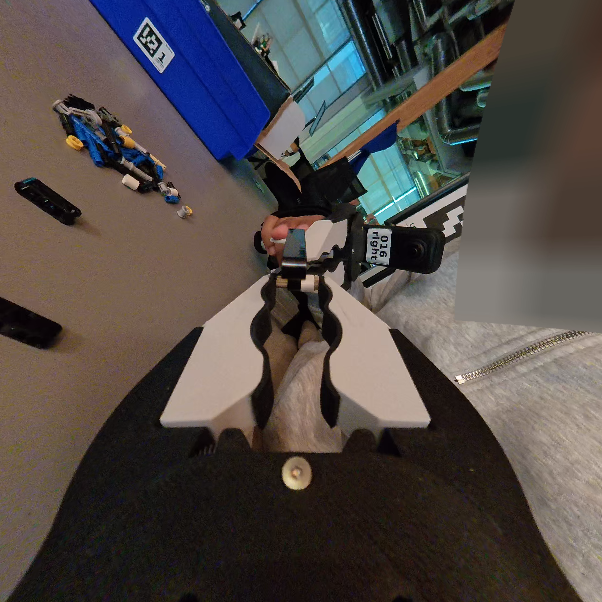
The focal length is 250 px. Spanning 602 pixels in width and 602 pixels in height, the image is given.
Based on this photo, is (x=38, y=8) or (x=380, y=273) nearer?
(x=38, y=8)

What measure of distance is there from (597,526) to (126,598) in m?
0.197

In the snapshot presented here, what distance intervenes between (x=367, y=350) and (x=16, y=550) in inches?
4.47

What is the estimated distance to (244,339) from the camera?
88 millimetres

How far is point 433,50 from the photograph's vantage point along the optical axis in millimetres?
2975

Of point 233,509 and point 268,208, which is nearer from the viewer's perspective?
point 233,509

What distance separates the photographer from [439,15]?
2.950 meters

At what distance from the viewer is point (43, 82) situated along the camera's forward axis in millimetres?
166

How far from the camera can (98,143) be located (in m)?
0.173

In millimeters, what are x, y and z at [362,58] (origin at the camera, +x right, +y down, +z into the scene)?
(1192, -4668, 4861)

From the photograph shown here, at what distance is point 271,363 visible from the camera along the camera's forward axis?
0.235 meters

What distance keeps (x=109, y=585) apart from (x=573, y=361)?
25.1 centimetres

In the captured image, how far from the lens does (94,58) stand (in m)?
0.234

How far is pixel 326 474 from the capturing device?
0.050 metres

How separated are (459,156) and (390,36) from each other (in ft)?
7.249

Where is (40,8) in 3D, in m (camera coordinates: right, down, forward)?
(-0.211, -0.237, 0.205)

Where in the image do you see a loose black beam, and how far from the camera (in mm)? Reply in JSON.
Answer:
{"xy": [47, 202], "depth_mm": 121}

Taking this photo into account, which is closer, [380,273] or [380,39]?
[380,273]

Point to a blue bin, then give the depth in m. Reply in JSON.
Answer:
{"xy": [195, 71], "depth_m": 0.319}
